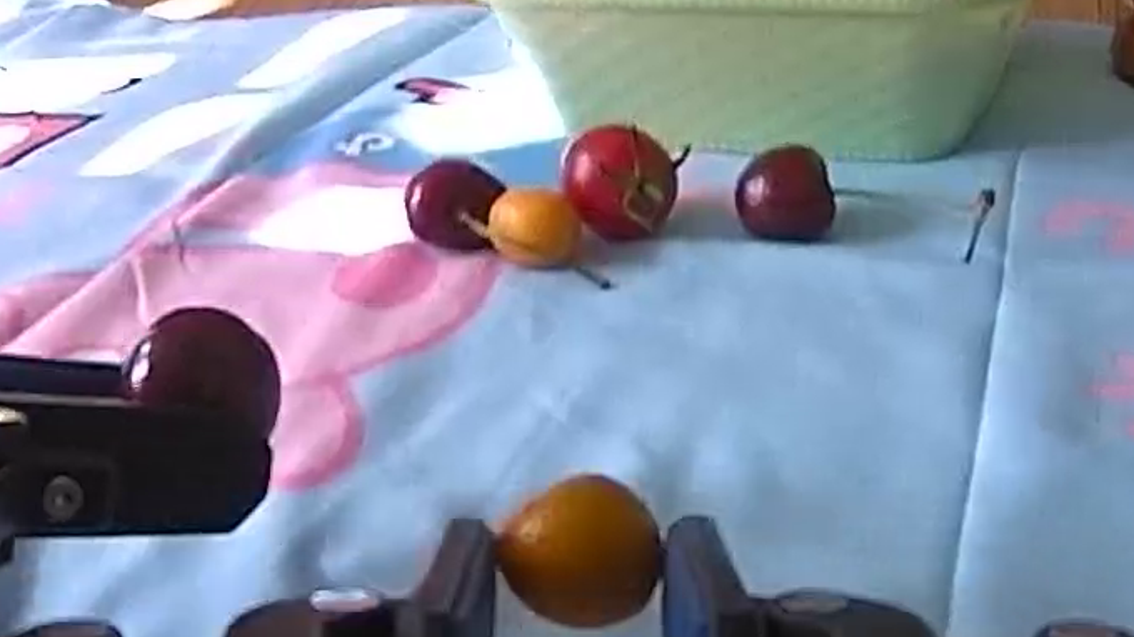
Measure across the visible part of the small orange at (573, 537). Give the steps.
Physical span ≈ 1.7 cm
Edge pixels: (549, 488), (616, 622)
Span in pixels = √((616 - 549)² + (622 - 488)²) = 150 px
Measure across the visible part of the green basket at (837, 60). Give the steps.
Physical span ≈ 15.4 cm
Edge pixels: (498, 16), (1014, 36)
Span in pixels = √((1014 - 498)² + (36 - 16)²) = 516 px
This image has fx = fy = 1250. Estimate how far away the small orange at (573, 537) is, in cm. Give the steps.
Depth = focal length · physical span / span in pixels = 1250 · 1.7 / 150 = 14.2 cm
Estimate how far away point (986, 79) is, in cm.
34.2
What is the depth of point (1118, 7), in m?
0.490
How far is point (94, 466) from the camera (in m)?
0.141
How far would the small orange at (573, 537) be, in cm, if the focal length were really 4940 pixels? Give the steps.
Depth = focal length · physical span / span in pixels = 4940 · 1.7 / 150 = 56.0 cm
